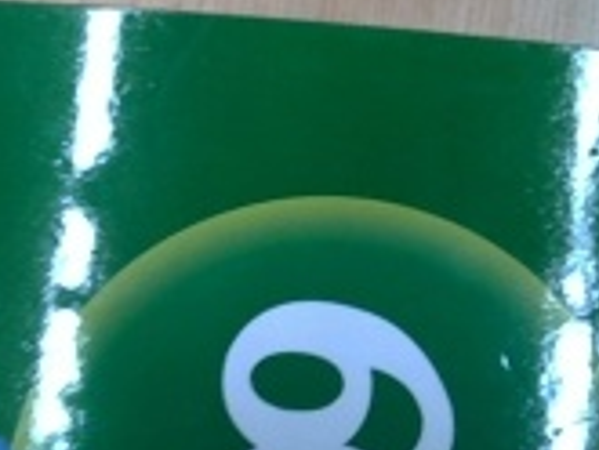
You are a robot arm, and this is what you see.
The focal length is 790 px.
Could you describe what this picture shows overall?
It's a close-up of a shiny green printed surface with a yellowish-green arc and part of a large pale character on it. Bright streaks of reflected light run down the left and right sides. A strip of light wood shows along the top.
Distance from the spot at (542,30) to the glossy green box at pixel (321,212)?
The glossy green box at pixel (321,212) and the spot at (542,30) are 11.0 cm apart.
Compare the spot at (542,30) with the spot at (241,186): which one is closer to the camera?
In this photo, of the spot at (542,30) and the spot at (241,186), the one closer to the camera is the spot at (241,186).
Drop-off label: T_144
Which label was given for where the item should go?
The item should go to T_144.
Is the glossy green box at pixel (321,212) less than 9.7 cm from the camera?
yes
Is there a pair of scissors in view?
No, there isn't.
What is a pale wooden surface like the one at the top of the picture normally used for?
A surface like that is normally used for setting things down or working on.
